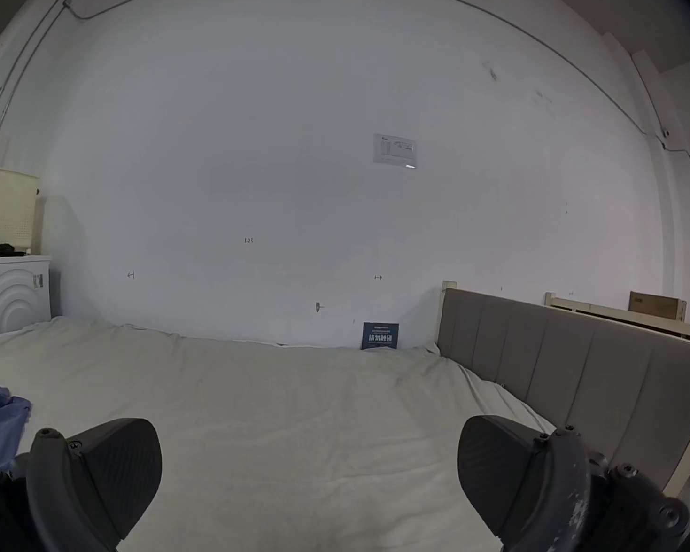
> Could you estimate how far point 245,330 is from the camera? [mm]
Estimated at 1168 mm.
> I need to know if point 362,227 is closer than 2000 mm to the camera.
yes
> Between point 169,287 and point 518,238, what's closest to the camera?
Point 169,287 is closer.
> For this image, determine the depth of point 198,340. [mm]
Point 198,340 sits about 1007 mm away.
